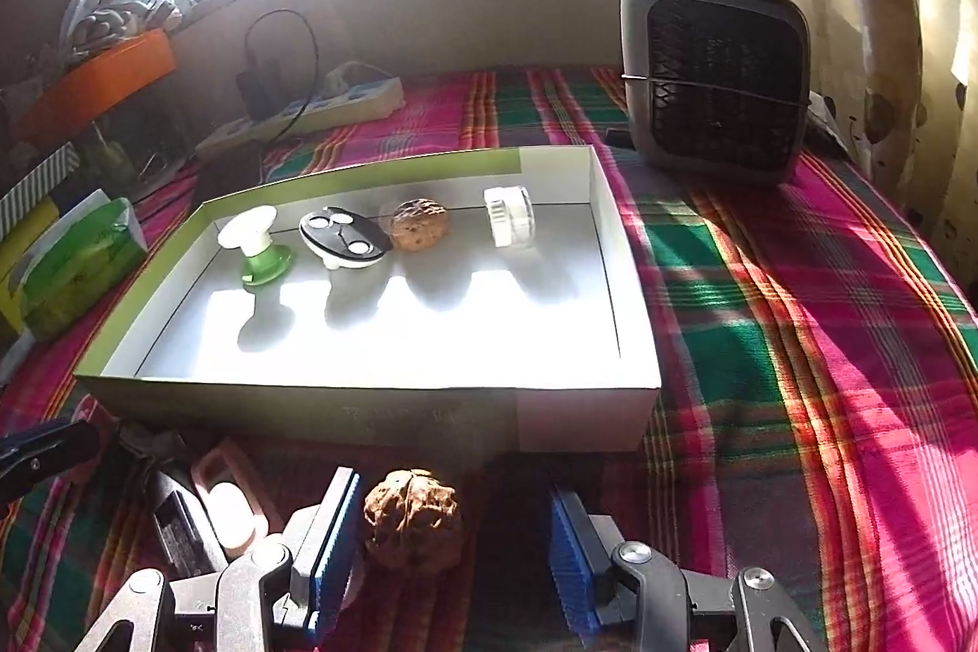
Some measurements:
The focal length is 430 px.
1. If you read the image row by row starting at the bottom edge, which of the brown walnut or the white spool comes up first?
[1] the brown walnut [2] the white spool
1
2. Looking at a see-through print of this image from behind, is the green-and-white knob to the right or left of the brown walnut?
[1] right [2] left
1
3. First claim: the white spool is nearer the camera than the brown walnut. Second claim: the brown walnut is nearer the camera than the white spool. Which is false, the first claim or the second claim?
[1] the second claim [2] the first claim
2
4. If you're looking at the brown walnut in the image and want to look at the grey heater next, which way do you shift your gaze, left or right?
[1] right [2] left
1
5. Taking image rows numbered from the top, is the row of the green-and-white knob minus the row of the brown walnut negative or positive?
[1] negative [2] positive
1
